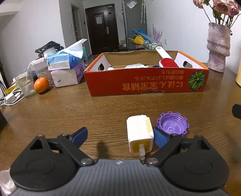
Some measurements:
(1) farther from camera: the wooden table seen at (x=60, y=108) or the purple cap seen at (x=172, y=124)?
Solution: the wooden table
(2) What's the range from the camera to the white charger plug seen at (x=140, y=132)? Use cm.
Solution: 13.6 centimetres
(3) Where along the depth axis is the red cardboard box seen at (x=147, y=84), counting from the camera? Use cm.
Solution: 26.0 centimetres
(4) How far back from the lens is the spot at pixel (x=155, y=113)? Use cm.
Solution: 21.7 centimetres
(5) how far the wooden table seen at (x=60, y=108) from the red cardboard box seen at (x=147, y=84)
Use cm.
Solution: 22.8 centimetres
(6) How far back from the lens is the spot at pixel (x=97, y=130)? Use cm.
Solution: 19.7 centimetres
